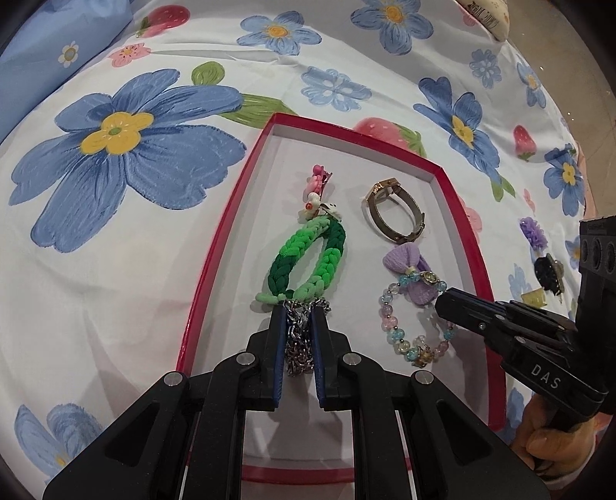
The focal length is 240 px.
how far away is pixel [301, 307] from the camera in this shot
4.9 inches.
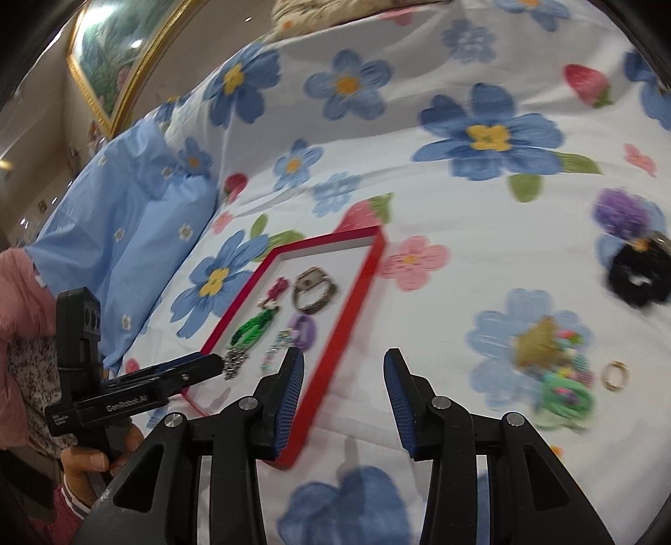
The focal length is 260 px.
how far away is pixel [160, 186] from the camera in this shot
27.7 inches.
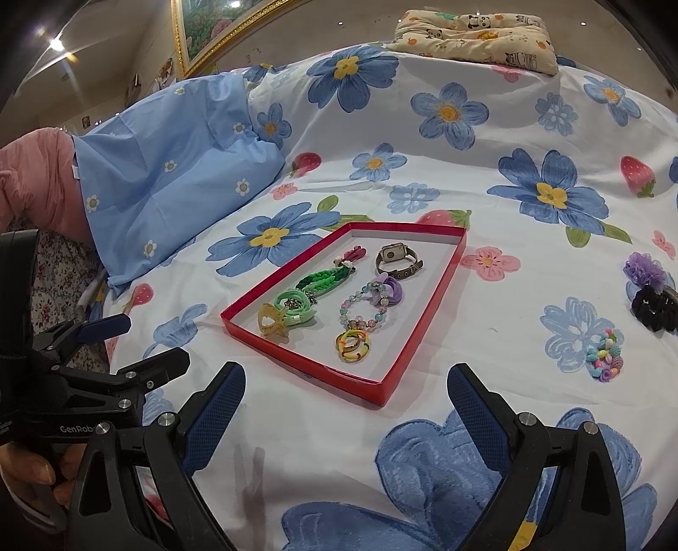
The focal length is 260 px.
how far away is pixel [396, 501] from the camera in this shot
4.2 inches.
